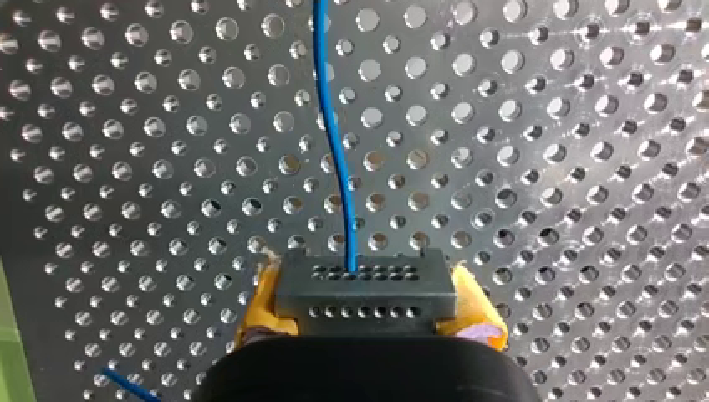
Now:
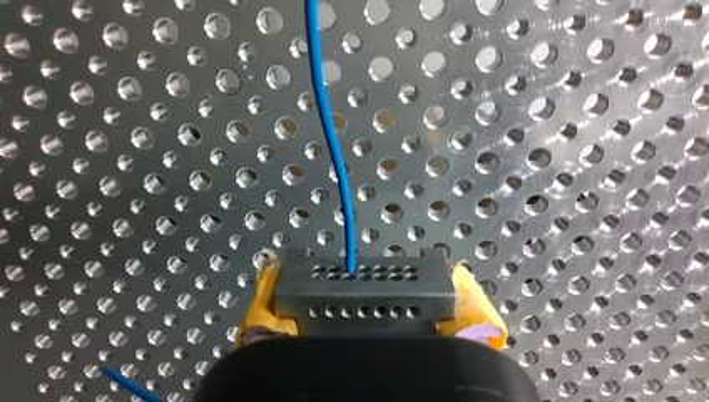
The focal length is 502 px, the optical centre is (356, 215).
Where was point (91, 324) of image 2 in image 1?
[94, 302]
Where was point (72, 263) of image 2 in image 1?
[82, 243]
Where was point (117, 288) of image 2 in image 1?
[122, 268]
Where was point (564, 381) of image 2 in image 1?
out of view
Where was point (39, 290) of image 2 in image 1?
[49, 268]
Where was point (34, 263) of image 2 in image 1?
[46, 242]
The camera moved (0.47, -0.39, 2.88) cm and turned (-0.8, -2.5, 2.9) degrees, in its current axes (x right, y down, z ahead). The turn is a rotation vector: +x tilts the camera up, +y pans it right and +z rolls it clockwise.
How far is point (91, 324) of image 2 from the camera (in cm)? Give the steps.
Match in image 1: (94, 302)
Lens distortion: small
Corrected for the turn = (94, 302) rotated by (0.8, 2.5, -2.9) degrees = (126, 305)
Parallax in x = 126 - 91 = 35 px
Pixels from centre = 126 - 356 = -230 px
Depth = (focal length × move right - pixels from centre × move ahead) / parallax = (502 × 0.47 - (-230) × 2.88) / 35 = (235.94 - (-662.4)) / 35 = 898.34 / 35 = 25.7 cm
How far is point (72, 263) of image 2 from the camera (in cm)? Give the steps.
Match in image 1: (82, 243)
Lens distortion: small
Corrected for the turn = (82, 243) rotated by (0.8, 2.5, -2.9) degrees = (112, 248)
Parallax in x = 112 - 72 = 40 px
Pixels from centre = 112 - 356 = -244 px
Depth = (focal length × move right - pixels from centre × move ahead) / parallax = (502 × 0.47 - (-244) × 2.88) / 40 = (235.94 - (-702.72)) / 40 = 938.66 / 40 = 23.5 cm
